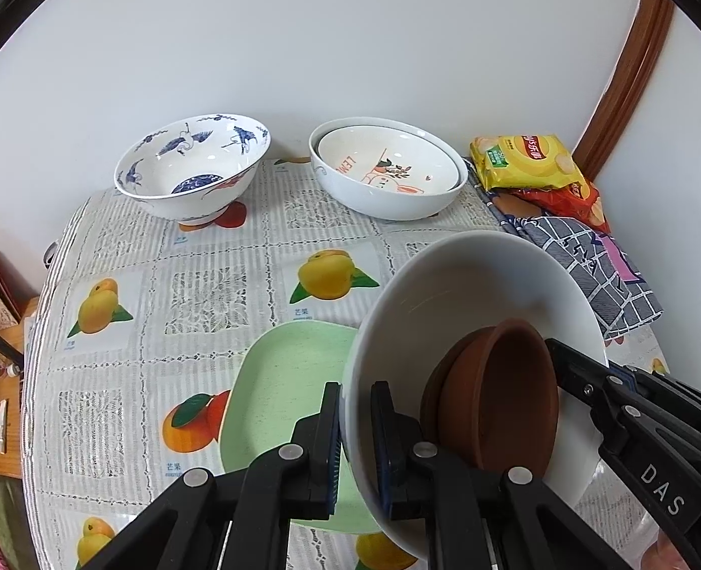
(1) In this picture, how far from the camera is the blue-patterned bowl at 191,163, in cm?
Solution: 34.4 centimetres.
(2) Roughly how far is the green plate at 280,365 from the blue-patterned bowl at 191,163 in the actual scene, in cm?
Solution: 29.6 centimetres.
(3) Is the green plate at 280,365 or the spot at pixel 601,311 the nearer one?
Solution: The green plate at 280,365.
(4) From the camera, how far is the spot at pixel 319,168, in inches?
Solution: 12.3 inches.
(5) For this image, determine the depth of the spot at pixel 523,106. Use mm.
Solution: 434 millimetres.
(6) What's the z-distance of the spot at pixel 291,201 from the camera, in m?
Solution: 0.361 metres.
